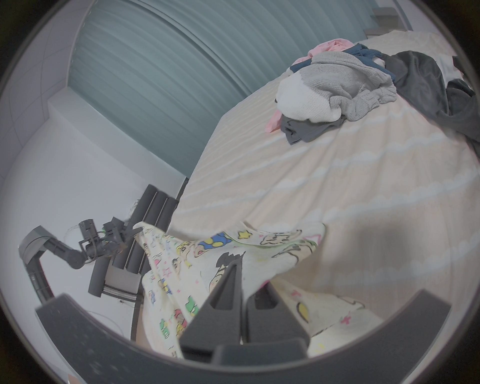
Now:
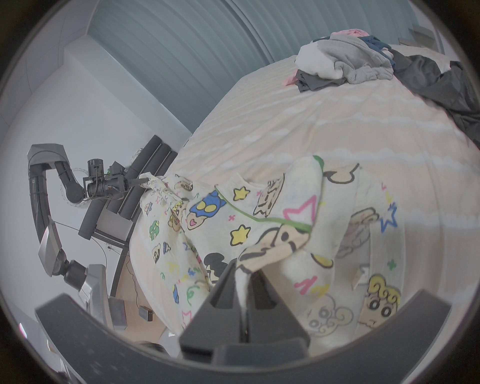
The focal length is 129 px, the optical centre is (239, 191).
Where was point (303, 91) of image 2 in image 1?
[294, 144]
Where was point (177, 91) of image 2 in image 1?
[164, 138]
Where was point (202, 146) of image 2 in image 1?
[193, 221]
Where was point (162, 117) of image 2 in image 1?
[154, 165]
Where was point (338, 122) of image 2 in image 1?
[354, 215]
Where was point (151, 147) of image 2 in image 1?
[147, 197]
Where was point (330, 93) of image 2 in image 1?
[331, 147]
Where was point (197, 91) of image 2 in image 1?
[183, 136]
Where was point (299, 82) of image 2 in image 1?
[286, 130]
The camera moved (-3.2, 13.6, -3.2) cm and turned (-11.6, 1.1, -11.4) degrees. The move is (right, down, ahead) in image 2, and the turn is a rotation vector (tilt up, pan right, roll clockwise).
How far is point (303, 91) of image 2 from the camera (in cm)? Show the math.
In image 1: (294, 144)
Lens distortion: too large to triangulate
Estimated depth ≈ 26.6 cm
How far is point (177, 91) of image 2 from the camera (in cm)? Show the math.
In image 1: (164, 138)
Lens distortion: too large to triangulate
Estimated depth ≈ 139.5 cm
